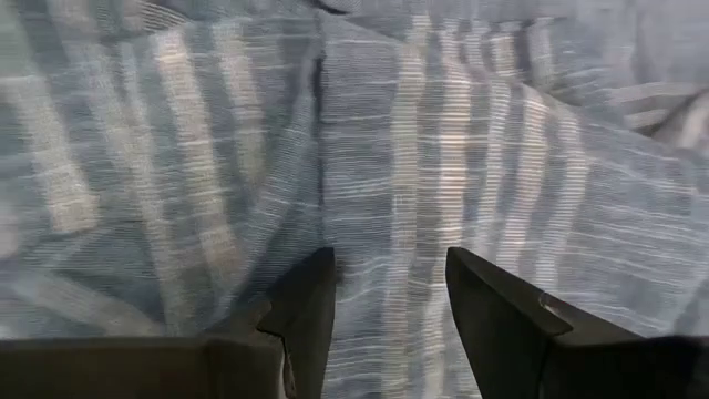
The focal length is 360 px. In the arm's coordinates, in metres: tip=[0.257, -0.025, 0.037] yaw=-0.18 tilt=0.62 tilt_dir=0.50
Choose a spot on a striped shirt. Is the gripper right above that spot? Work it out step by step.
Striped shirt: pixel (444, 144)
Spot straight below the gripper: (376, 262)
Error right in the image ≈ 0.019 m
Error up in the image ≈ 0.038 m
Image right, in the arm's axes = (cos(yaw), sin(yaw)) = (cos(-0.18), sin(-0.18)) = (0.984, -0.179)
Image up, in the arm's axes = (-sin(yaw), cos(yaw)) = (0.179, 0.984)
Move = error right * image right + error up * image up = 0.019 * (0.984, -0.179) + 0.038 * (0.179, 0.984) = (0.025, 0.034) m
New position = tip + move = (0.257, -0.025) + (0.025, 0.034) = (0.282, 0.009) m
Distance to move = sqrt(0.025^2 + 0.034^2) = 0.042 m
Lined up (within 0.02 m)? 0.042 >= 0.02, so no
